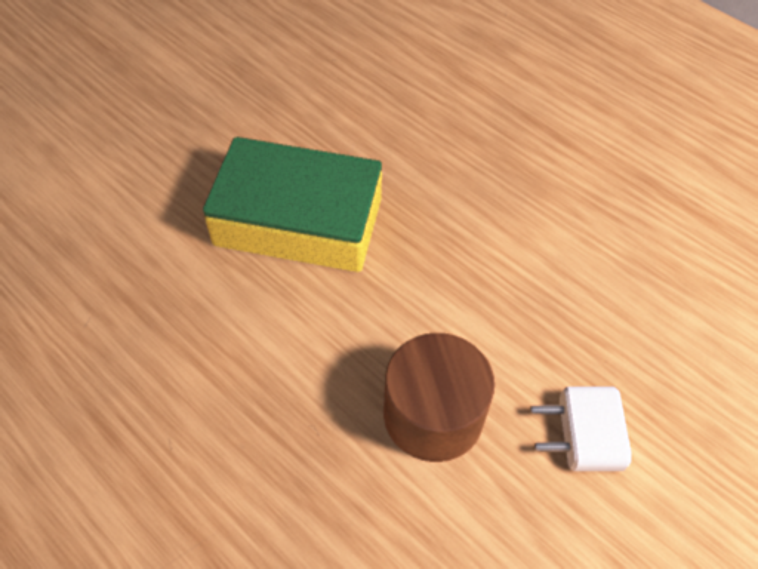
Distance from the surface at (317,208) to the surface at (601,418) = 17.8 centimetres
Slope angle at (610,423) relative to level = 0°
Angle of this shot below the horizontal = 57°
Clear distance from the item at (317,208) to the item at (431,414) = 6.7 centimetres
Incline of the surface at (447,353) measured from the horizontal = 0°
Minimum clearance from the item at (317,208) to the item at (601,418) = 11.8 centimetres
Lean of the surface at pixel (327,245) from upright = 1°
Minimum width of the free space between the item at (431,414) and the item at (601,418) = 2.2 centimetres
